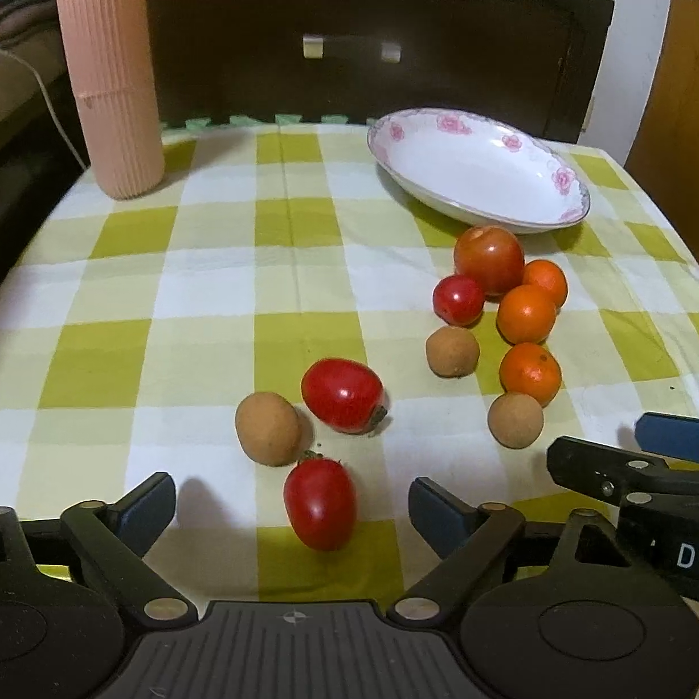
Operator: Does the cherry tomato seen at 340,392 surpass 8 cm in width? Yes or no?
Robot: no
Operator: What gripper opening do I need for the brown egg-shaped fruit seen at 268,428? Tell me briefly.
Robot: About 2.6 cm across.
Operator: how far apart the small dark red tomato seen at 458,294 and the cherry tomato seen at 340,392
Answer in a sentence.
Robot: That's roughly 9.4 cm.
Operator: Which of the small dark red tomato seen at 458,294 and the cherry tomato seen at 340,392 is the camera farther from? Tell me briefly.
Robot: Looks like the small dark red tomato.
